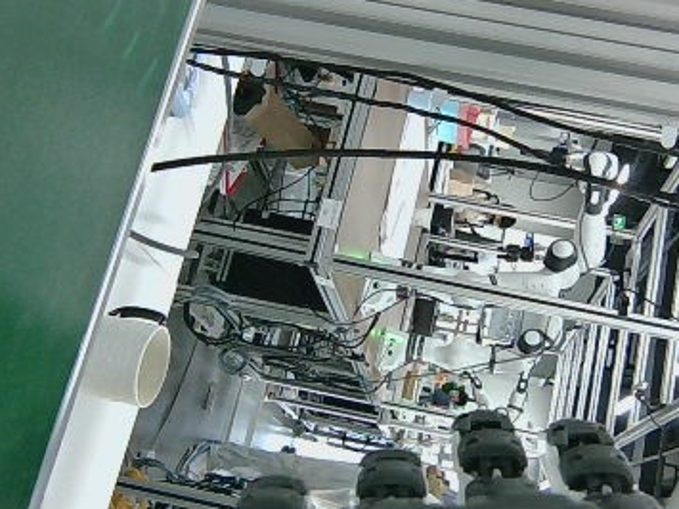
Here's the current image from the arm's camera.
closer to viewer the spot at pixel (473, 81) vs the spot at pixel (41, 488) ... The spot at pixel (41, 488).
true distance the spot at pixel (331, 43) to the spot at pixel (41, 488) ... 318 millimetres.
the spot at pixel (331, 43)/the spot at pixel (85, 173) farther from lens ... The spot at pixel (331, 43).
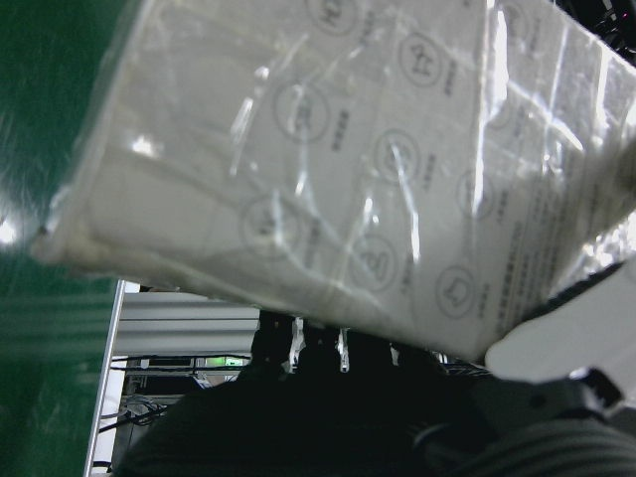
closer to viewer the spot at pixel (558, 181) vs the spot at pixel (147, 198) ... The spot at pixel (147, 198).
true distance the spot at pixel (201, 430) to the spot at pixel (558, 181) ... 144 millimetres.
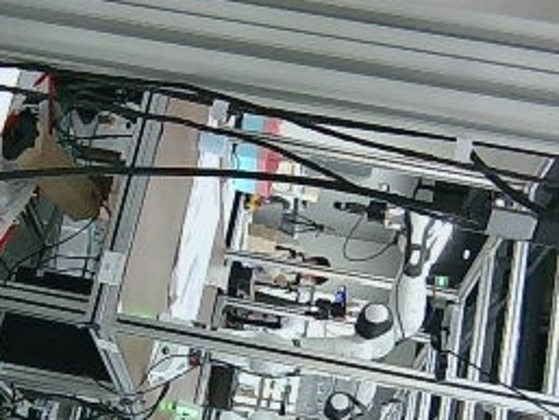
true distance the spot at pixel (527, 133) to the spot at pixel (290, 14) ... 145 millimetres.
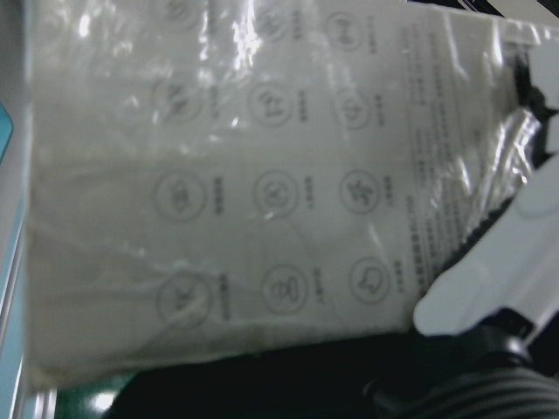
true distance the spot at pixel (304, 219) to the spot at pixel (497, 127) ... 91 millimetres.
